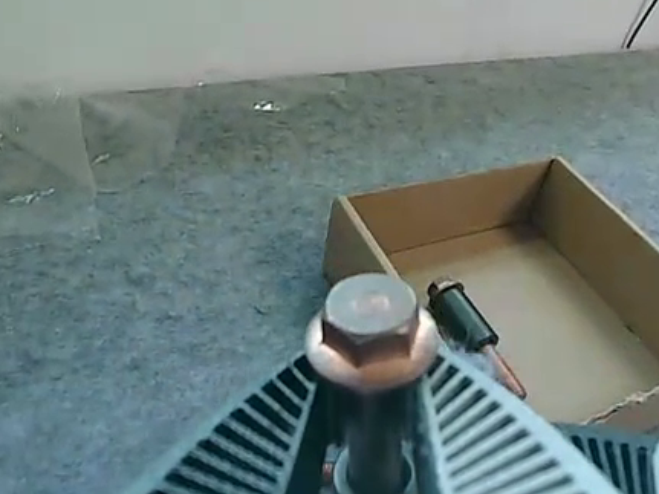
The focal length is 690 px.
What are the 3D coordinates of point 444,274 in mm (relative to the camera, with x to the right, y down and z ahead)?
(65, 16, 388)

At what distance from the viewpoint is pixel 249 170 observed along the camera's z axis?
0.44 m

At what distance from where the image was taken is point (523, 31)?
23.83 inches

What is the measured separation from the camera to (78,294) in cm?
34.8

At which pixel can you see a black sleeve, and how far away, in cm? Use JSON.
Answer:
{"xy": [369, 485], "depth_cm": 13.0}

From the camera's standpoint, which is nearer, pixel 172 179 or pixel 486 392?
pixel 486 392

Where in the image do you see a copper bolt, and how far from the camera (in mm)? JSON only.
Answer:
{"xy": [372, 331], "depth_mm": 111}

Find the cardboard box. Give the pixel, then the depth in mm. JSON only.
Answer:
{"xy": [636, 285], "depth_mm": 364}

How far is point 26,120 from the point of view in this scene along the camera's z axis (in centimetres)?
44.3

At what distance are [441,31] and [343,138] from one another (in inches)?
6.23

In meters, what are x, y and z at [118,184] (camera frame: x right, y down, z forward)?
(-0.121, -0.036, 0.412)

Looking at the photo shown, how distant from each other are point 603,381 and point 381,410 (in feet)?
0.88

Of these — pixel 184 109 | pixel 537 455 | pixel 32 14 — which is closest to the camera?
pixel 537 455

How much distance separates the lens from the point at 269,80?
523 mm

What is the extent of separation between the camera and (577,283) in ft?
1.30

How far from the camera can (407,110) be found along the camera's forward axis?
1.714 ft

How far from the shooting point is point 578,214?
0.39m

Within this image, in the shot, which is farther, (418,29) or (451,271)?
(418,29)

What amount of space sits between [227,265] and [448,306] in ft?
0.40

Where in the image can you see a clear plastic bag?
(9, 152)

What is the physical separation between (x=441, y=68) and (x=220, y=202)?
263 millimetres
